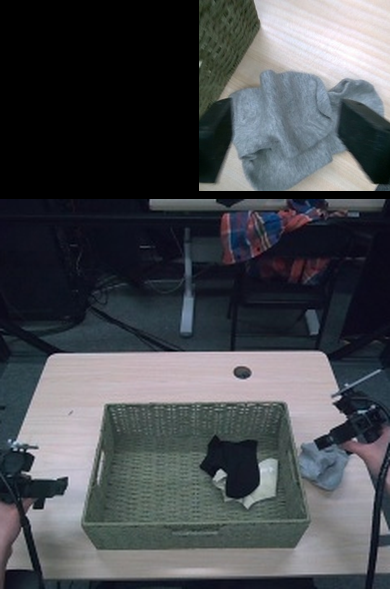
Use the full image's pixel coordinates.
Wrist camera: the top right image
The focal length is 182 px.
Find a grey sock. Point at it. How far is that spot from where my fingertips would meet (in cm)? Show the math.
Where the fingertips would meet: pixel (283, 110), depth: about 11.2 cm
Grey sock: pixel (289, 125), depth: about 18.4 cm
Ahead = object depth - fingertip depth = 18.4 - 11.2 = 7.2 cm
Right of the fingertips: about 1.1 cm
Down from the fingertips: about 1.9 cm
Straight-line distance = sqrt(ahead^2 + right^2 + down^2) = sqrt(7.2^2 + 1.1^2 + 1.9^2) = 7.5 cm
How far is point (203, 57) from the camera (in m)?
0.137
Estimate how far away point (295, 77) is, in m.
0.194
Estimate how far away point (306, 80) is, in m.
0.192
